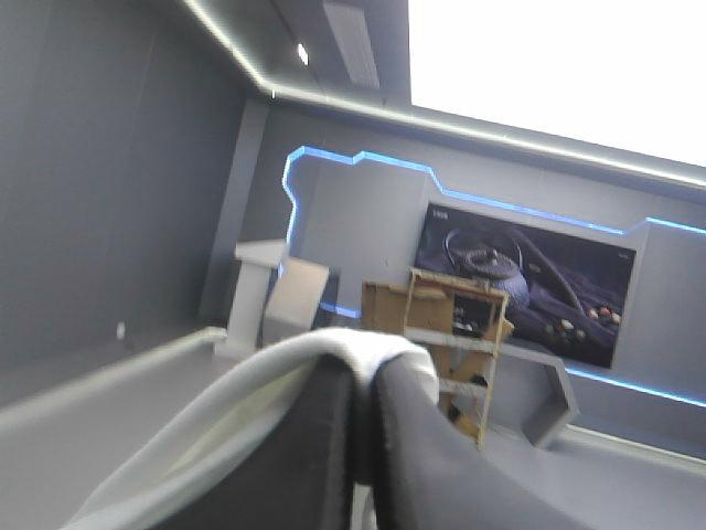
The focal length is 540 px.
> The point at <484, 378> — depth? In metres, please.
3.4 m
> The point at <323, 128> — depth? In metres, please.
4.3 m
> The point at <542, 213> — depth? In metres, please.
4.3 m
